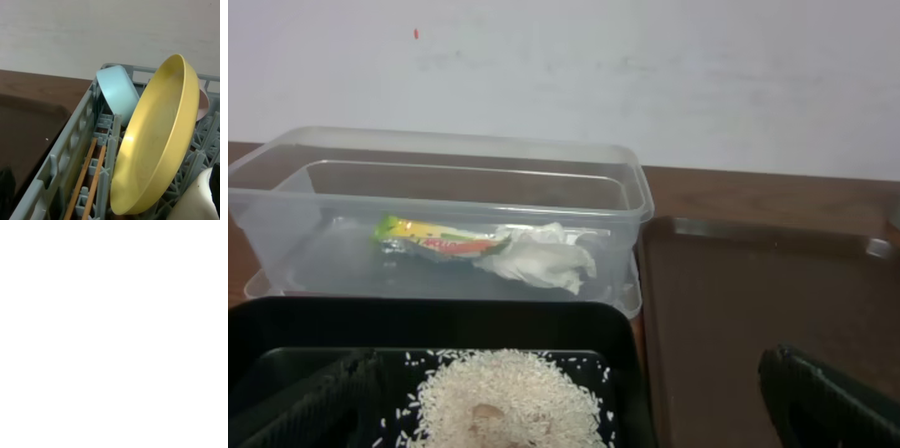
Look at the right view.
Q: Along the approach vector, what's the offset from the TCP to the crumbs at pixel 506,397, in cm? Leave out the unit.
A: 11.6
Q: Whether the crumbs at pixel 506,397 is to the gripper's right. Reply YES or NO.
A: NO
